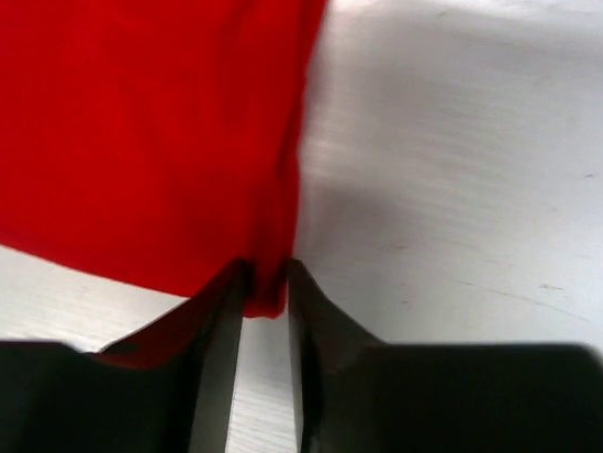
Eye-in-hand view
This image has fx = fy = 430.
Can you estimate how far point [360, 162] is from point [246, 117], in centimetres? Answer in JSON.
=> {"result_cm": 3.6}
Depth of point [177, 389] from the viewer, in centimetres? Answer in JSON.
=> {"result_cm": 7.5}
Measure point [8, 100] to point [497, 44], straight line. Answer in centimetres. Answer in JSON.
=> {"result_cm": 14.9}
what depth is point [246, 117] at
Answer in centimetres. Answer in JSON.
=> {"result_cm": 12.6}
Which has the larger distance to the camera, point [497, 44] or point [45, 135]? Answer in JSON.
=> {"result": "point [45, 135]"}
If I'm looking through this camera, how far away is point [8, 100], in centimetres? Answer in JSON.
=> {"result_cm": 13.7}
